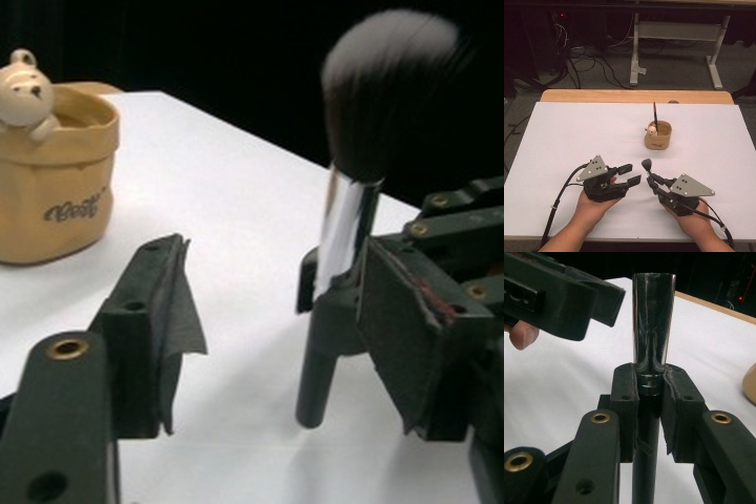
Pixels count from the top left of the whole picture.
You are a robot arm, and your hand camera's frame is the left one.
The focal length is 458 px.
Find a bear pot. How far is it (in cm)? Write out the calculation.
Location: (36, 177)
Endpoints: (30, 263), (41, 72)
Span in the image = √((41 − 30)² + (263 − 72)²) = 191 px
Physical span ≈ 9.7 cm
Depth = focal length × physical span ÷ span in the image = 458 × 9.7 ÷ 191 = 23.3 cm
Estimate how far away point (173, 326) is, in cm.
8.5
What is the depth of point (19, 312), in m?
0.219
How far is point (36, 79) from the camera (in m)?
0.196
